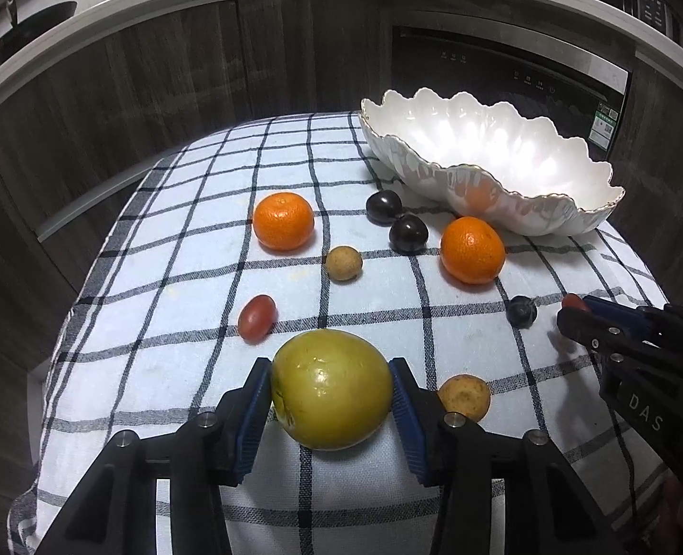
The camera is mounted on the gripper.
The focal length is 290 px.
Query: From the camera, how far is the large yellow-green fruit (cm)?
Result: 8.6 centimetres.
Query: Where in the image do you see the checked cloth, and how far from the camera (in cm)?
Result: <190, 262>, 20.2 centimetres
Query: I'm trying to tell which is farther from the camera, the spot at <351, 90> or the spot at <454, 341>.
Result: The spot at <351, 90>.
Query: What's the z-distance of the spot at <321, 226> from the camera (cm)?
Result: 22.9 centimetres.
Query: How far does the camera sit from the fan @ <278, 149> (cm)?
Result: No fan in view.
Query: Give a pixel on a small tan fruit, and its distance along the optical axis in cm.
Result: <344, 262>, 18.1 centimetres
